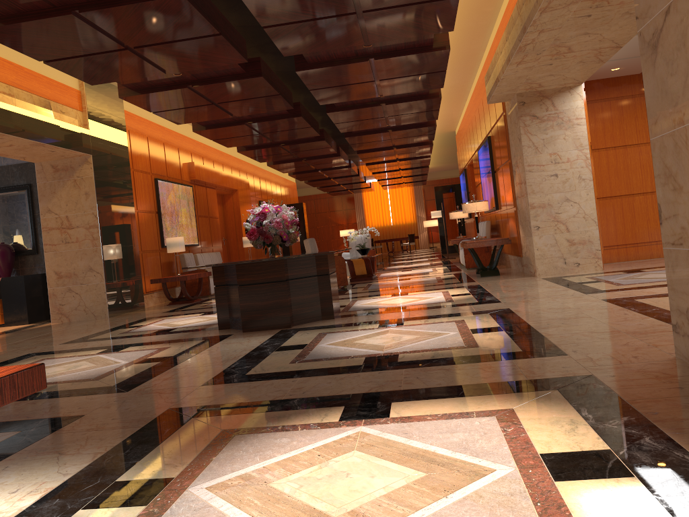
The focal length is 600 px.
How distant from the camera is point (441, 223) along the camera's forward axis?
21852 millimetres

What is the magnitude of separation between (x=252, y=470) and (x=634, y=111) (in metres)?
9.45

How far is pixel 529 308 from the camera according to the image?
5.67 metres

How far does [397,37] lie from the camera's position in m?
7.41

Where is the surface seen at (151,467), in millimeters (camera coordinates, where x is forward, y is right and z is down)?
(2407, -778, 940)

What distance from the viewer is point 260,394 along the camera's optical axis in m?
3.43

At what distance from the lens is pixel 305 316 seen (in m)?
6.40

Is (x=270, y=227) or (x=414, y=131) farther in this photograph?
(x=414, y=131)

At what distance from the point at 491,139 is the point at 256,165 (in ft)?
36.5

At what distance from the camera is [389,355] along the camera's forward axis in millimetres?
4150

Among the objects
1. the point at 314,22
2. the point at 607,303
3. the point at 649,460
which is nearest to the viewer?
the point at 649,460

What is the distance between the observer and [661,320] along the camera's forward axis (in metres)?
4.36

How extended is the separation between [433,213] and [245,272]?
1153 cm

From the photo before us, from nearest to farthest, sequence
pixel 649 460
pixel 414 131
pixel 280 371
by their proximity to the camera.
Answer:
pixel 649 460 < pixel 280 371 < pixel 414 131

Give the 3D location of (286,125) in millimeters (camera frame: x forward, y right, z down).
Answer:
(11965, -1168, -2188)

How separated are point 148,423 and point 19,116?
6.71m

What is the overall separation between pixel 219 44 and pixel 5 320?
6.80 m

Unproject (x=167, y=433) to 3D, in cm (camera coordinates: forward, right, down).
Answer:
(286, -85, 95)

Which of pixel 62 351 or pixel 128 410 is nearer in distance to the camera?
pixel 128 410

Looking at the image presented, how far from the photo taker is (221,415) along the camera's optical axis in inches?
122

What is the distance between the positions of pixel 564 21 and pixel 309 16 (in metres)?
2.61

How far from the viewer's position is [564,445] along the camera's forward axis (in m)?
2.16
